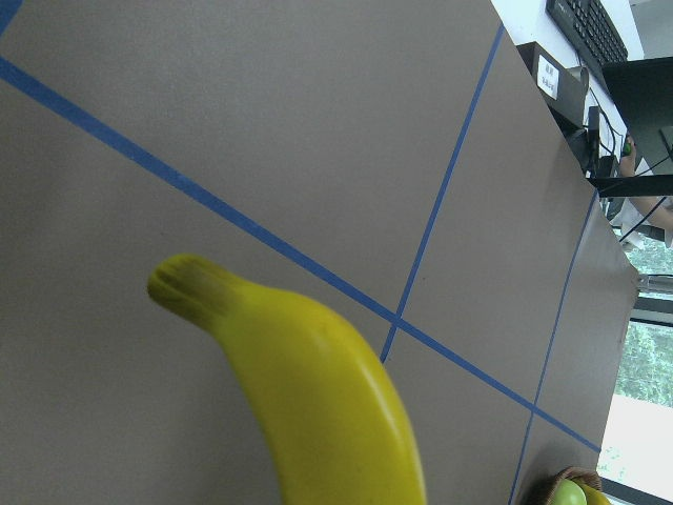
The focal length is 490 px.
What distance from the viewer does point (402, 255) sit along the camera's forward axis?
500mm

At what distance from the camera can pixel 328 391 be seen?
0.12m

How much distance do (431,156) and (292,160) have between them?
19.1cm

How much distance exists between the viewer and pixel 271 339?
12.4cm

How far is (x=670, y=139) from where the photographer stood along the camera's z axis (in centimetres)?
87.7

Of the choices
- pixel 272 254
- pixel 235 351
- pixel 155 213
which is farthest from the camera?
pixel 272 254

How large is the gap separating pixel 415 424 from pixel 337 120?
33.8 cm

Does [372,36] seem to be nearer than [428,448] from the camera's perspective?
Yes

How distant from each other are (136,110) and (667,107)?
85.3 cm

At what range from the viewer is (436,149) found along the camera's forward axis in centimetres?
52.8

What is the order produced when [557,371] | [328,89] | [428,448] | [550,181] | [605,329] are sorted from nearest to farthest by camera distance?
1. [328,89]
2. [428,448]
3. [550,181]
4. [557,371]
5. [605,329]

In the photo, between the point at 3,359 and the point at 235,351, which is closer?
the point at 235,351

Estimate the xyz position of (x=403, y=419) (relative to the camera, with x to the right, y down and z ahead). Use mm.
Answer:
(17, 42, 125)

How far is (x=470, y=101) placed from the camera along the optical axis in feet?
1.86

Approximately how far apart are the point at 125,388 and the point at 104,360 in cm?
2.4

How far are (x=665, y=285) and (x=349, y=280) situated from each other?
0.94m

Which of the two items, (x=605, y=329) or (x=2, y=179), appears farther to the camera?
(x=605, y=329)

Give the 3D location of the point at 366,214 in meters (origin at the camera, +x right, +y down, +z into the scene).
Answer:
(0.028, -0.038, 0.457)

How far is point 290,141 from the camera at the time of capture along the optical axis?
1.276 ft

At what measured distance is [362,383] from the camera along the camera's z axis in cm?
12.1

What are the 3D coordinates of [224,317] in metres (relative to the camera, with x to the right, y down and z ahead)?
(-0.030, 0.017, 0.130)

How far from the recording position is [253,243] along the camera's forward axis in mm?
372

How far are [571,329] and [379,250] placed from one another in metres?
0.54
